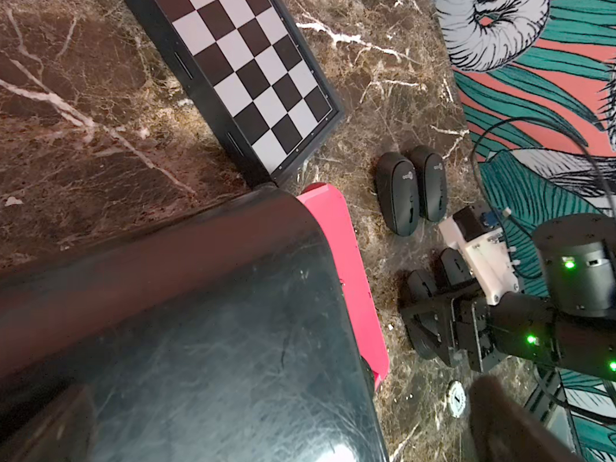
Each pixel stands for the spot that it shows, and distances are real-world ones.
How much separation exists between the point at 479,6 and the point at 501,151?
0.24 metres

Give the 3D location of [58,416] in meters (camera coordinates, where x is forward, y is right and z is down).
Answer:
(0.084, -0.053, 0.036)

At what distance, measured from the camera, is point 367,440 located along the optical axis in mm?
165

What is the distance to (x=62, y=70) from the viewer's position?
0.26 meters

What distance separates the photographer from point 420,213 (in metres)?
0.53

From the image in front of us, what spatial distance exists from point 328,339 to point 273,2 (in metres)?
0.31

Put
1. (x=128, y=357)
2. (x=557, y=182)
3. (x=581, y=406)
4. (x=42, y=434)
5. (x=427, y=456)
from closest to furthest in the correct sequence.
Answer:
(x=42, y=434) < (x=128, y=357) < (x=427, y=456) < (x=557, y=182) < (x=581, y=406)

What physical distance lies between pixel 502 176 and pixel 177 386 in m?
0.73

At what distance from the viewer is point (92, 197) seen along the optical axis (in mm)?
269

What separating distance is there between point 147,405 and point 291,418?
0.05 metres

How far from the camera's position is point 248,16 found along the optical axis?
0.33 m

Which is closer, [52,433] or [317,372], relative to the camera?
[52,433]

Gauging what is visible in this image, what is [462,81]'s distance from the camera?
2.368ft

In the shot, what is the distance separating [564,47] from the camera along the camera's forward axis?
1.974ft

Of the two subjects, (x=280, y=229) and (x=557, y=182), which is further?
(x=557, y=182)

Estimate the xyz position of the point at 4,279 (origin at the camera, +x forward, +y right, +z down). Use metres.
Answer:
(0.098, -0.080, 0.012)

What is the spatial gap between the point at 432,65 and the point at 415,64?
0.05m

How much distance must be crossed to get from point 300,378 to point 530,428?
0.259ft

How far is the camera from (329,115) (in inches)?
15.20

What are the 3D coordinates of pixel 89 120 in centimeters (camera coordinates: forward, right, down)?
(27.0, -16.3, -7.7)

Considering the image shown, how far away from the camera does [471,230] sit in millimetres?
397

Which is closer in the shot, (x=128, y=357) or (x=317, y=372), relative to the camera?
(x=128, y=357)

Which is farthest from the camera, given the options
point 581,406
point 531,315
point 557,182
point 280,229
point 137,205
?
point 581,406
